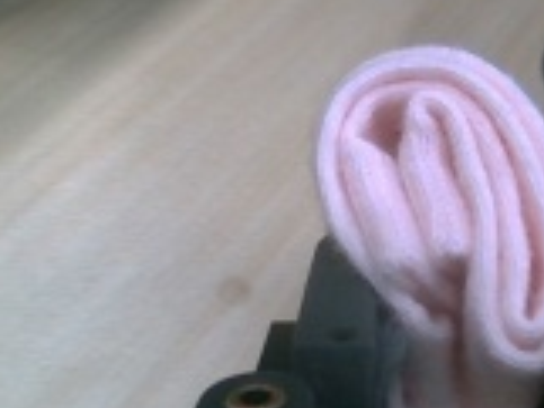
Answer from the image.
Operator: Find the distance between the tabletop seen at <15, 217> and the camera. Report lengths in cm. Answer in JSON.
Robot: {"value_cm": 14.0}
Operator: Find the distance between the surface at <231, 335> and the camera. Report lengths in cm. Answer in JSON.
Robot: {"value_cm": 13.8}
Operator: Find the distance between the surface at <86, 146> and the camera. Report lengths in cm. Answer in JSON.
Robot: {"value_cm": 15.2}
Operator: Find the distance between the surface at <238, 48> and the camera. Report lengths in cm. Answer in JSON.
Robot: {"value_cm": 17.6}
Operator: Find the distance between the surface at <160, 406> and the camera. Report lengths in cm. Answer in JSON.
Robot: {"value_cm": 12.7}
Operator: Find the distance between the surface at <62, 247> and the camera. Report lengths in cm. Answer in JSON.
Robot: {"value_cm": 13.9}
